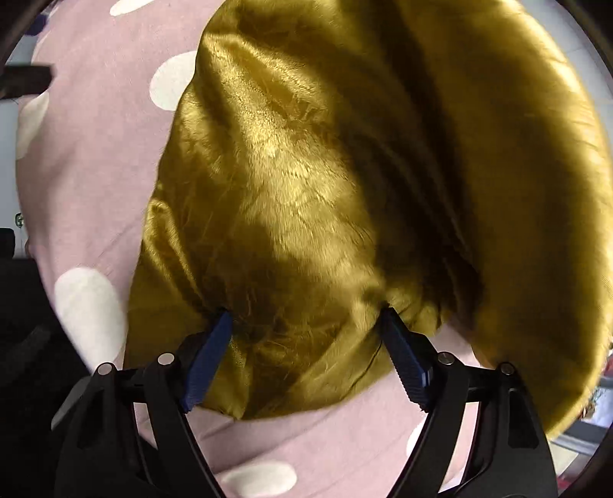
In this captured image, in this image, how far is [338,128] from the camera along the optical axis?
97mm

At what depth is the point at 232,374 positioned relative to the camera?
0.376ft

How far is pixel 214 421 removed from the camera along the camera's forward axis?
5.46 inches

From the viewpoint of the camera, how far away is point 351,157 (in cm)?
10.0

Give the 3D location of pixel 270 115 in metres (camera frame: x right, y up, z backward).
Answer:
(-0.016, 0.059, -0.091)

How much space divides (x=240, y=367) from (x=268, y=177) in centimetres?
9.9

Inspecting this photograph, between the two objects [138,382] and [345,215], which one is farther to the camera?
[345,215]

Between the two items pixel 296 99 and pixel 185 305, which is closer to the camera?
pixel 296 99

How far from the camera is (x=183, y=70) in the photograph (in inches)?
5.09

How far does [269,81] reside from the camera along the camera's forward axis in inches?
3.43

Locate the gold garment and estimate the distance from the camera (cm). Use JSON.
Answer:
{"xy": [345, 172], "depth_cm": 10.0}

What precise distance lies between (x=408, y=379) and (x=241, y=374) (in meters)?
0.088

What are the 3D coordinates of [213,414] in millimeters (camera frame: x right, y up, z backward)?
(-71, -125, -139)

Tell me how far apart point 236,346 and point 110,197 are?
0.131 metres

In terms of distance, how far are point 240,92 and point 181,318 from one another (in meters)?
0.119

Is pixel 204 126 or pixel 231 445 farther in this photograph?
pixel 231 445

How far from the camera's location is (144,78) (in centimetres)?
11.8

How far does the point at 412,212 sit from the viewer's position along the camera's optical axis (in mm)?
110
